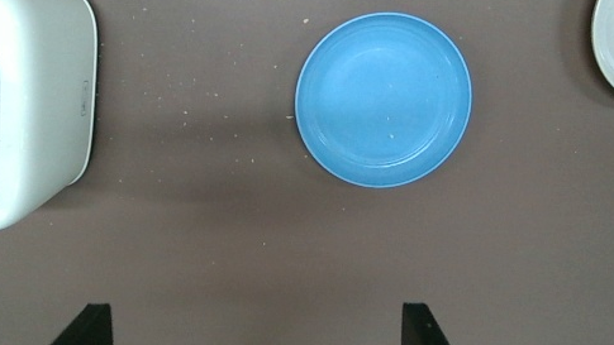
How wide is the blue plate, so I know how far to open the claw?
(1) 19.7 cm
(2) 12.7 cm
(3) 30.6 cm
(4) 47.4 cm
(1) 19.7 cm
Let me check the distance from the blue plate at (382,97) to the toaster at (14,20).
(1) 78.7 cm
(2) 37.4 cm
(2) 37.4 cm
From where the camera stands, is the toaster or the blue plate closer?
(1) the toaster
(2) the blue plate
(1) the toaster
